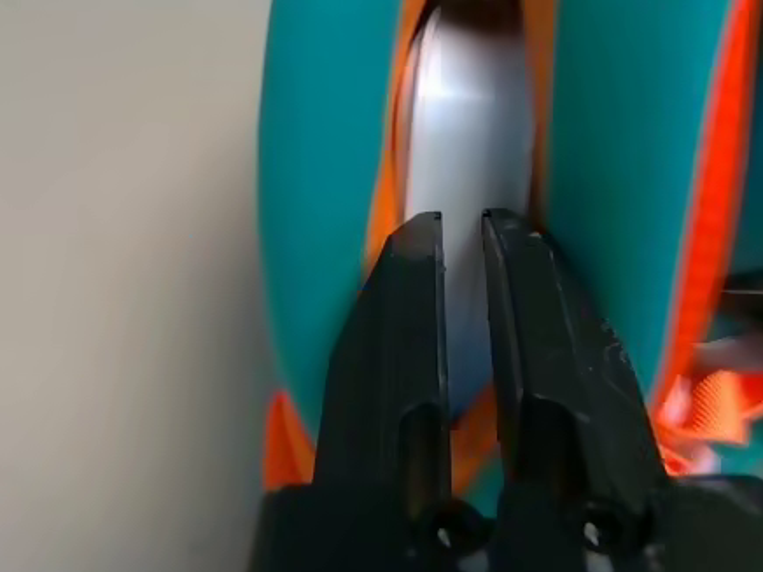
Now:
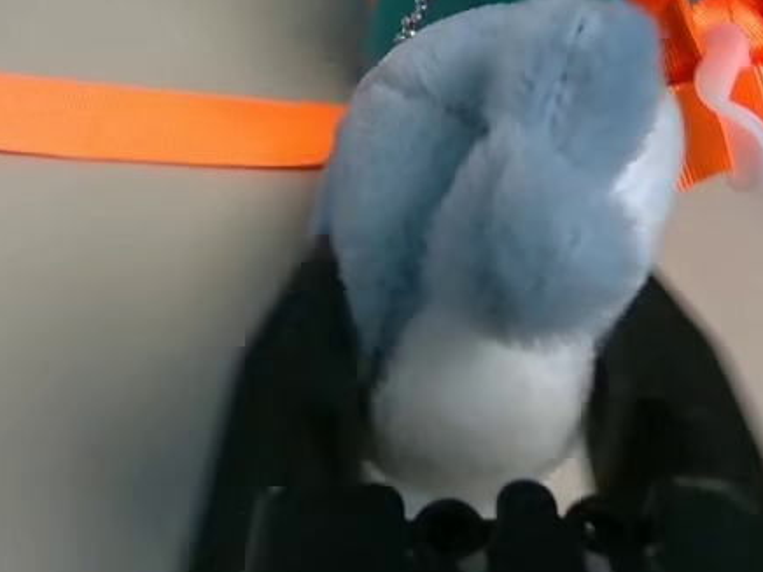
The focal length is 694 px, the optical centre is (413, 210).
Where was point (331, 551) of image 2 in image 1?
on the gripper
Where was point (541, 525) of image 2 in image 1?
on the gripper
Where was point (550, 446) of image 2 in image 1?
out of view
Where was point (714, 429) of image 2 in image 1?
on the gripper
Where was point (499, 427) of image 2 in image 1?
out of view
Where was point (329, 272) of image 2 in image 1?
on the gripper
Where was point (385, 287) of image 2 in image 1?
out of view
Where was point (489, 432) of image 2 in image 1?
out of view
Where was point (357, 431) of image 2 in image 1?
on the gripper
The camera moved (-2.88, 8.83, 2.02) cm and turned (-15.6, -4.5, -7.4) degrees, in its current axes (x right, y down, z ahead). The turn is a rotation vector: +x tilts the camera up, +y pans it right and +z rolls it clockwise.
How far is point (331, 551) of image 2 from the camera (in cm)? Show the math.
Match in image 1: it moves with the camera, so can't triangulate
Estimated depth ~ 6.2 cm
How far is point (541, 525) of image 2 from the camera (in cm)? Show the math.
Match in image 1: it moves with the camera, so can't triangulate
Estimated depth ~ 6.3 cm
